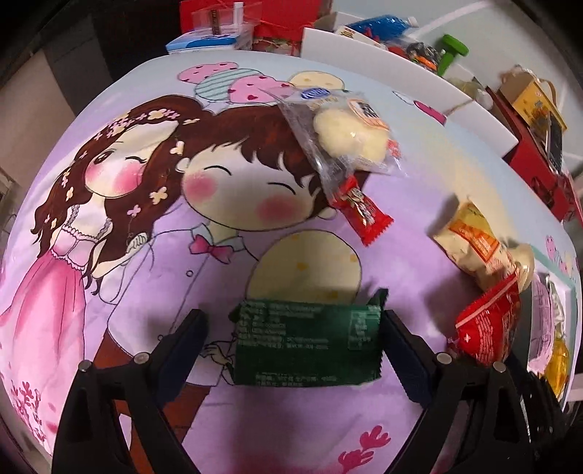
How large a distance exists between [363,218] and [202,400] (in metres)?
0.15

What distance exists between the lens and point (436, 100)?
0.771 feet

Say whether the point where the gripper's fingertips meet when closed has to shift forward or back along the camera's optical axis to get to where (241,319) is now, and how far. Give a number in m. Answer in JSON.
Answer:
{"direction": "back", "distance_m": 0.033}

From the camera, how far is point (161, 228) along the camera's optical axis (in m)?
0.13

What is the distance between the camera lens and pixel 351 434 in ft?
0.33

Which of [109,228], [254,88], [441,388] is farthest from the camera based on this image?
[254,88]

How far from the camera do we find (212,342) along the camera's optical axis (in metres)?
0.11

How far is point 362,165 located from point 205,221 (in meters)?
0.11

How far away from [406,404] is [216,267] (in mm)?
153

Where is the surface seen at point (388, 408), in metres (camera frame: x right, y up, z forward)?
(0.063, -0.101, 0.108)

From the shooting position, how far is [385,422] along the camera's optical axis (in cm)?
10.4

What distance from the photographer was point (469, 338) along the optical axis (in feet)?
0.30

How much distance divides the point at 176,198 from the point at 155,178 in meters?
0.03

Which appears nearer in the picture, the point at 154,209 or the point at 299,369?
the point at 299,369

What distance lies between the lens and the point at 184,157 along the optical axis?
14.2cm

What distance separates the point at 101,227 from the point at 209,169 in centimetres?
9.6

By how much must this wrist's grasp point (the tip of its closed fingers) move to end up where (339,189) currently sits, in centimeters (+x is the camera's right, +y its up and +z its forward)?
(3.0, 7.2, 0.0)

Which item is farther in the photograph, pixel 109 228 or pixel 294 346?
pixel 109 228

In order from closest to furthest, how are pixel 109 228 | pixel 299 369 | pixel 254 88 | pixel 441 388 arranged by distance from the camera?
pixel 441 388 < pixel 299 369 < pixel 109 228 < pixel 254 88

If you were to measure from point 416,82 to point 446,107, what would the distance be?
0.07 m

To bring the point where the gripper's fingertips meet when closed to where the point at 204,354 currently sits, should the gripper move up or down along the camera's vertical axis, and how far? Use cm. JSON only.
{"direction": "down", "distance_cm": 2.3}

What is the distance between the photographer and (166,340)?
0.260ft

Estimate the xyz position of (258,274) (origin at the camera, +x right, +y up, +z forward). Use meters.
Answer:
(-0.018, -0.013, 0.124)

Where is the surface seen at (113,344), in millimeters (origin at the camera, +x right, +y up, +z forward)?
(-115, -60, 102)

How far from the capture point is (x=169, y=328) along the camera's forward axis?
0.11m

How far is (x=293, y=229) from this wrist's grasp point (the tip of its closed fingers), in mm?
48

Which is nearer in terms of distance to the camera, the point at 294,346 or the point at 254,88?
the point at 294,346
